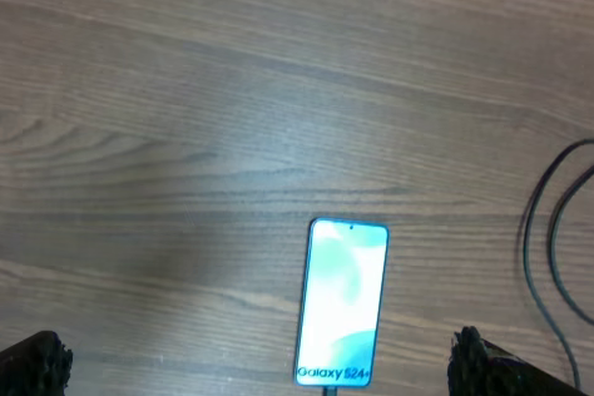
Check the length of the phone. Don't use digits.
Sixteen centimetres
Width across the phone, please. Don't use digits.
Seven centimetres
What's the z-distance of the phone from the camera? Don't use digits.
Thirty-eight centimetres
